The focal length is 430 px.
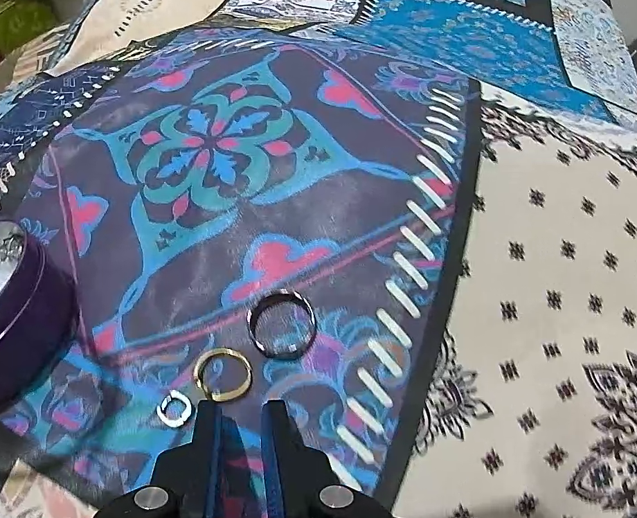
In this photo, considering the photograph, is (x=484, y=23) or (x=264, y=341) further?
(x=484, y=23)

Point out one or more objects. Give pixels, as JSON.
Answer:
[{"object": "gold metal ring", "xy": [223, 377]}]

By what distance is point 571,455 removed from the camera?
0.104 meters

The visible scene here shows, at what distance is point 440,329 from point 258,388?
6.3cm

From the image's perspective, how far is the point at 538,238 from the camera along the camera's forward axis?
0.480 feet

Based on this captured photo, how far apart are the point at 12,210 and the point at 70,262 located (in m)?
0.059

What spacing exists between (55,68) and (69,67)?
0.020m

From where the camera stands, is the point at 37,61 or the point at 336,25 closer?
the point at 336,25

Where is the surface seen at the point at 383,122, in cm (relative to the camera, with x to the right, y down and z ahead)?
(2.9, -5.7, 17.1)

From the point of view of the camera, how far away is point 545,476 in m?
0.104

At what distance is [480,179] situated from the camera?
0.507 feet

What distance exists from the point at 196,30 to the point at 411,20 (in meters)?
0.265

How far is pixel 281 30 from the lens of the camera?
27.1 cm

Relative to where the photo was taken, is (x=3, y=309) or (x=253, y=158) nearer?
(x=3, y=309)

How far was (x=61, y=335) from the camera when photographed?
12.9 centimetres

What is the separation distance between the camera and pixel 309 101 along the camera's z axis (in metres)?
0.181

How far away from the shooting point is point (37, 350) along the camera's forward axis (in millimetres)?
116

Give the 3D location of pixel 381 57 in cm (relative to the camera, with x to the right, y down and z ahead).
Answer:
(3.8, -10.9, 21.4)
